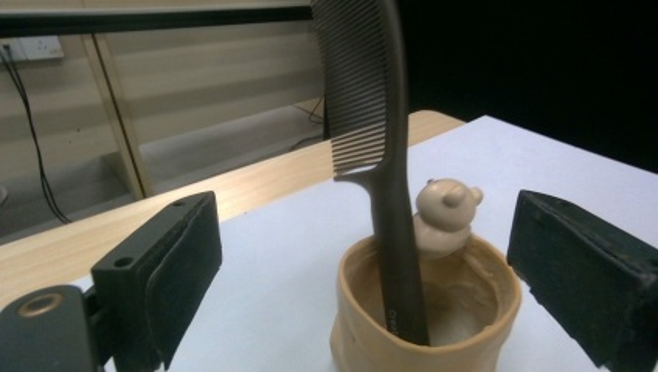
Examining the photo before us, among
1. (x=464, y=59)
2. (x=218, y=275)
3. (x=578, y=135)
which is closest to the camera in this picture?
(x=218, y=275)

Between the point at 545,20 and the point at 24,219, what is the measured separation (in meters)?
1.705

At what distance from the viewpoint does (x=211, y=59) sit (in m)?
1.265

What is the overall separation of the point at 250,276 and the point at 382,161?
0.135 meters

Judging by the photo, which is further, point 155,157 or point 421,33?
point 155,157

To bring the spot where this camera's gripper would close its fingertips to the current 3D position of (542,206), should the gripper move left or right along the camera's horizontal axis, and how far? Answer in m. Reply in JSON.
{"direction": "right", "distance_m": 0.042}

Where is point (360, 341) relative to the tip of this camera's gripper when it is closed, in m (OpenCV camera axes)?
(0.002, 0.053, 0.014)

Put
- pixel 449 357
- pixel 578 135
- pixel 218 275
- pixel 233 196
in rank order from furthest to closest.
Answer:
pixel 578 135
pixel 233 196
pixel 218 275
pixel 449 357

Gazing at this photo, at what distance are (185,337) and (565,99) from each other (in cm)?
94.4

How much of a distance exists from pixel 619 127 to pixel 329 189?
75.9cm

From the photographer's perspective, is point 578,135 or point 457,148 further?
point 578,135

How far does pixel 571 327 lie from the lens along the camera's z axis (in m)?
0.072

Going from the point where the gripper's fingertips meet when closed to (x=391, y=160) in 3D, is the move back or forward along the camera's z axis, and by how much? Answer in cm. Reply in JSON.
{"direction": "forward", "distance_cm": 2.7}

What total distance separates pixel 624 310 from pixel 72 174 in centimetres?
180.4

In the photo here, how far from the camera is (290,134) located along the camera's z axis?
6.156 feet

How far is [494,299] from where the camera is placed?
15.0cm

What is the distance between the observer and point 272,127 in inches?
75.49

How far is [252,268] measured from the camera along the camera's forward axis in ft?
0.768

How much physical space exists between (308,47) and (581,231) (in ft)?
5.182

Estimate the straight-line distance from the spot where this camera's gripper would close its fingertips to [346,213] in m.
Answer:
0.179

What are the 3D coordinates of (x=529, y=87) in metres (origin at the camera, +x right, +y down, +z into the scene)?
(0.531, -0.257, 0.876)

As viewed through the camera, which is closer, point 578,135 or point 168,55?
point 578,135

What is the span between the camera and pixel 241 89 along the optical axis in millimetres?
1401

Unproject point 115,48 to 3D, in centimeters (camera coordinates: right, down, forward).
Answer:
(-67.3, -43.4, 105.7)

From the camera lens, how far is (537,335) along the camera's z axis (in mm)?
201

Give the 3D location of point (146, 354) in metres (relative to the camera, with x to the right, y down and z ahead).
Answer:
(-0.033, 0.031, 0.061)

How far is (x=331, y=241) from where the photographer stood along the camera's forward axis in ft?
0.857
